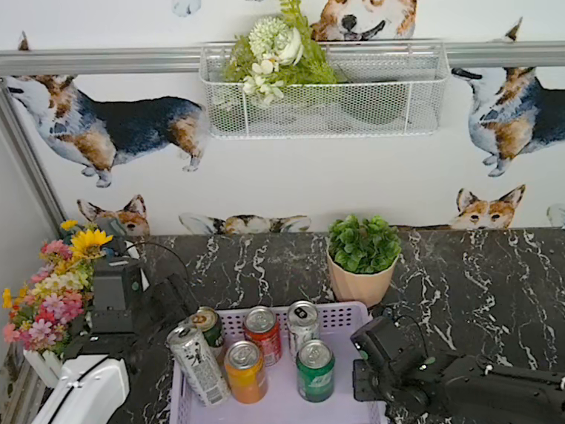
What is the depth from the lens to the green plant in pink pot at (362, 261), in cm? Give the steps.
Opposite edges: (327, 261), (396, 261)
True span ≈ 12.8 cm
Apparent span = 396 - 327 = 69 px
Focal length ≈ 550 px
Distance = focal length * true span / apparent span = 550 * 12.8 / 69 = 102.0 cm
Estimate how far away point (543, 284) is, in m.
1.152
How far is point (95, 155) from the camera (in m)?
1.112
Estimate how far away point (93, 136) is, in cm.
107.0
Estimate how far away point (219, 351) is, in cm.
96.3
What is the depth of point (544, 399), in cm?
54.5
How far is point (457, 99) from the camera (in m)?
1.006
